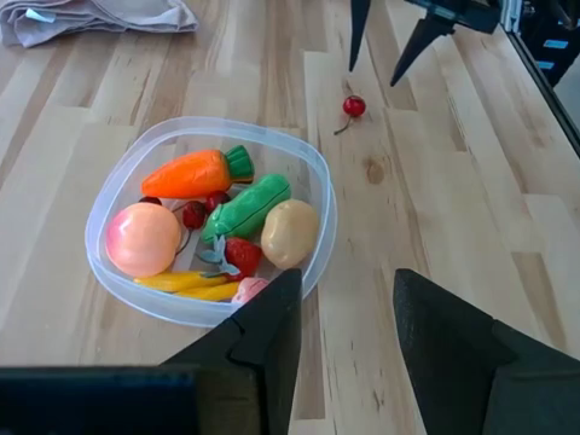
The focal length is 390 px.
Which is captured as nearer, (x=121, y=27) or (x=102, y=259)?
(x=102, y=259)

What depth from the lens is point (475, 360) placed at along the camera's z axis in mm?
61

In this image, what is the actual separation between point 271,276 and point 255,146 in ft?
0.487

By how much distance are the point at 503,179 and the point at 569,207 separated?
73 millimetres

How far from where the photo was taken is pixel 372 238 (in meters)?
0.349

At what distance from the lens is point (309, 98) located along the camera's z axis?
18.02 inches

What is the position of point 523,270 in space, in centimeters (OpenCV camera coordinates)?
(21.4, 4.8, 34.0)

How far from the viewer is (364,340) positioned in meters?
0.294

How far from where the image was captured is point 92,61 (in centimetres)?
46.3

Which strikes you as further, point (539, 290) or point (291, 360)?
point (539, 290)

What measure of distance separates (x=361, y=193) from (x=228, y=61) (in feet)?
0.808

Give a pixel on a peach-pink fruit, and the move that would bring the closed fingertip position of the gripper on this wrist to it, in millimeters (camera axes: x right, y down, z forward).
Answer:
(143,237), offset (-122, -6, 179)

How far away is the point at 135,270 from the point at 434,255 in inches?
9.69

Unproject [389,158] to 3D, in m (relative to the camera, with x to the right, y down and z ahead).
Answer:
(0.106, -0.062, 0.410)

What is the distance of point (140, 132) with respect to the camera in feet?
1.325

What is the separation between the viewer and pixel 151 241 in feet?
0.948

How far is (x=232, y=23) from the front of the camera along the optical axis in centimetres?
53.4

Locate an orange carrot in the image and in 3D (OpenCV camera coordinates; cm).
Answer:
(187, 173), at (-8.2, -3.6, 32.5)

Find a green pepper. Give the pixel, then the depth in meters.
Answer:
(247, 207), 0.320 meters
